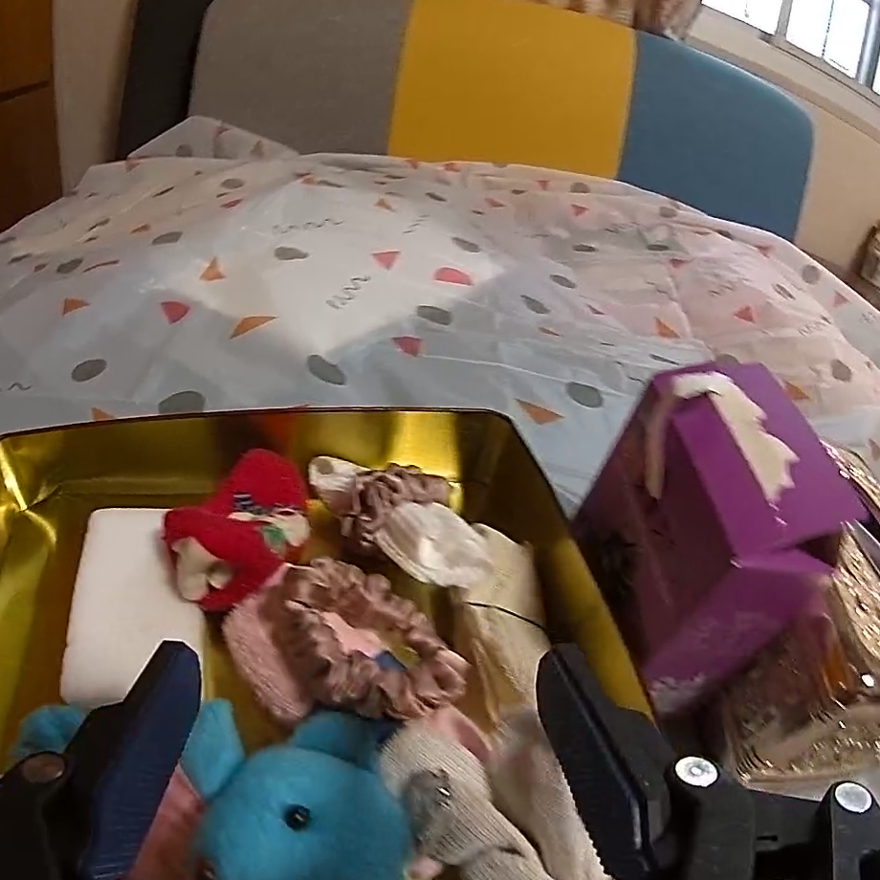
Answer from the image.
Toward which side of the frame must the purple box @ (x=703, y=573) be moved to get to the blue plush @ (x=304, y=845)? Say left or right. Left
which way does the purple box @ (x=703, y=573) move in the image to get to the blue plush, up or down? Down
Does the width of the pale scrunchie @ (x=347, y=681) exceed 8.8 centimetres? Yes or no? No
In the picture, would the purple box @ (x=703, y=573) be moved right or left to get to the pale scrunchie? Left
